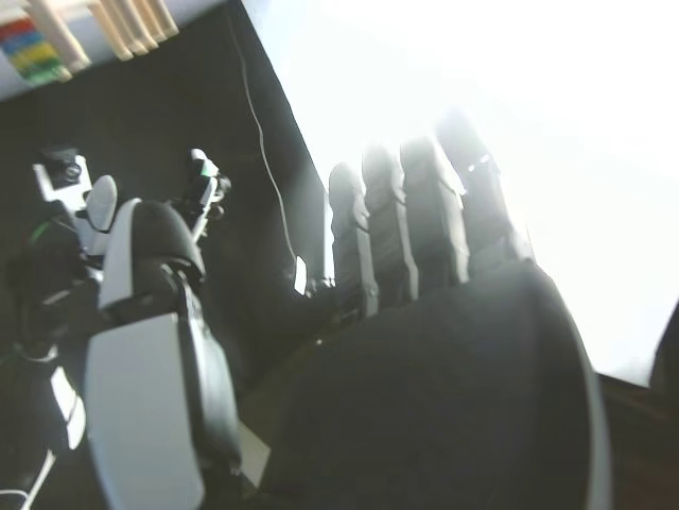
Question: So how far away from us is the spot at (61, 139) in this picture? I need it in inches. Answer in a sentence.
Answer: Relative to the camera, the spot at (61, 139) sits at a depth of 28 in.

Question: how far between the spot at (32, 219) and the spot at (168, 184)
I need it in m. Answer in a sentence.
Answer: The segment joining the spot at (32, 219) and the spot at (168, 184) has a length of 0.27 m.

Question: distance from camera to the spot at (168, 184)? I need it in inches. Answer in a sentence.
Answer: The depth of the spot at (168, 184) is 33 in.

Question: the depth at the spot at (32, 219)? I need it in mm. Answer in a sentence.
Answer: Relative to the camera, the spot at (32, 219) sits at a depth of 676 mm.

